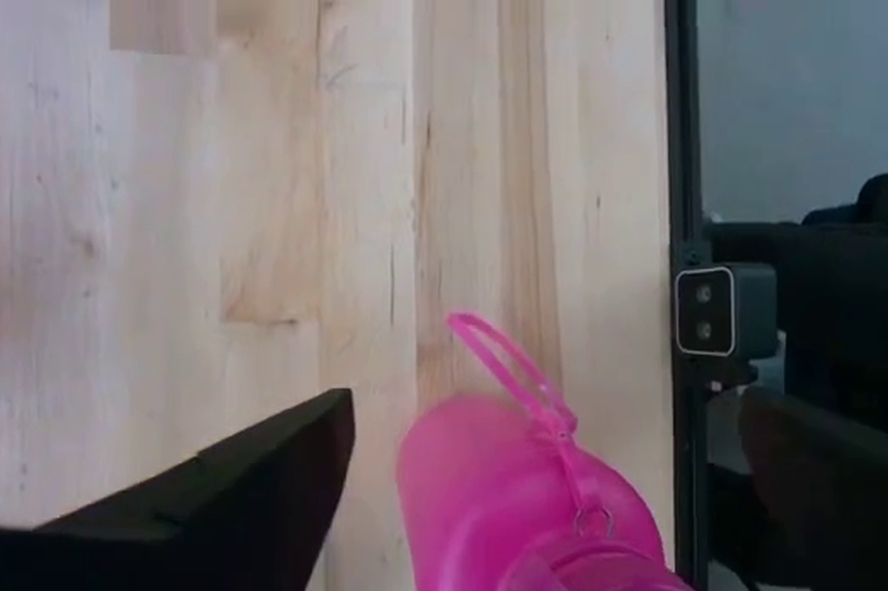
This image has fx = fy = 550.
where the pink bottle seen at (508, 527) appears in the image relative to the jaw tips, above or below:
below
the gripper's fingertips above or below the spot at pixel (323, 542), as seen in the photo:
above
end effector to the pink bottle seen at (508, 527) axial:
1.0 inches
